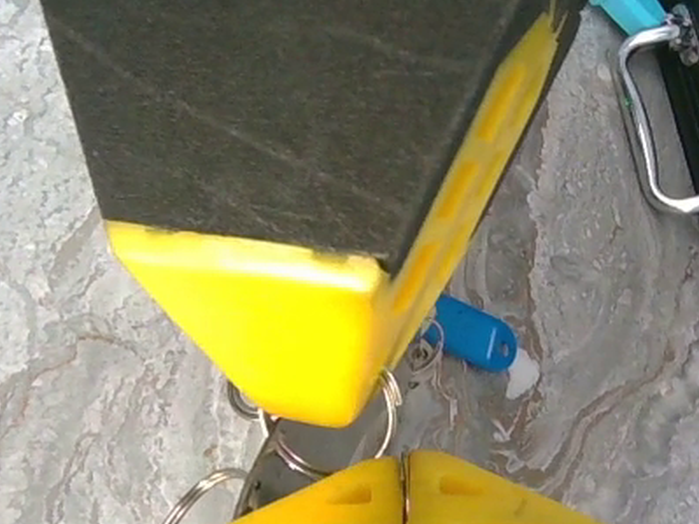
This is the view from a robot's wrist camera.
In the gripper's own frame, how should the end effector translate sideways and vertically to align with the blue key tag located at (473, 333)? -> 2.8 centimetres right, then 7.2 centimetres down.
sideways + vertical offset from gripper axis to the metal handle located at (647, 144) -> 12.9 centimetres right, then 3.7 centimetres down.
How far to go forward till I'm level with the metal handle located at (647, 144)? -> 26.6 centimetres.
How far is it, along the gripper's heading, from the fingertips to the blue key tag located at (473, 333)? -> 14.6 centimetres.
